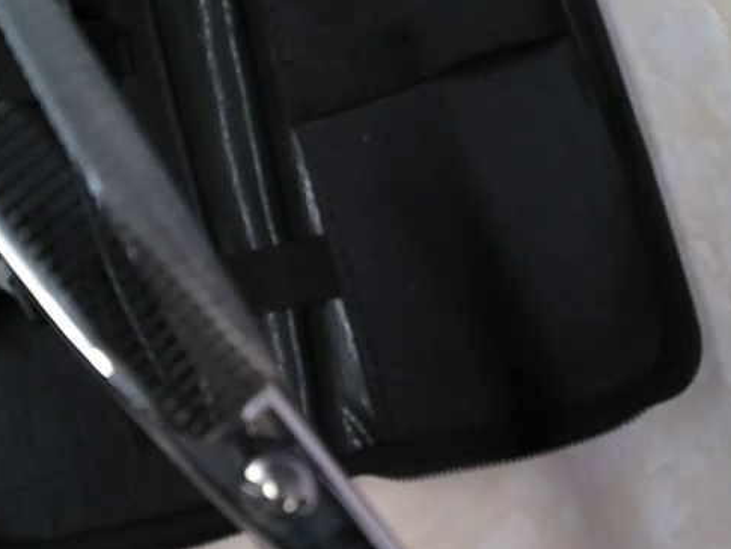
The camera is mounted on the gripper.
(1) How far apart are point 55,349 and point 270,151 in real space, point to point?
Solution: approx 79 mm
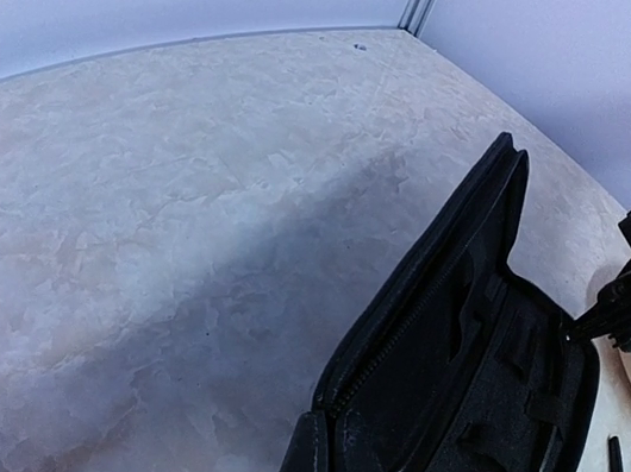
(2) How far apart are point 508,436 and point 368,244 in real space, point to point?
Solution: approx 154 mm
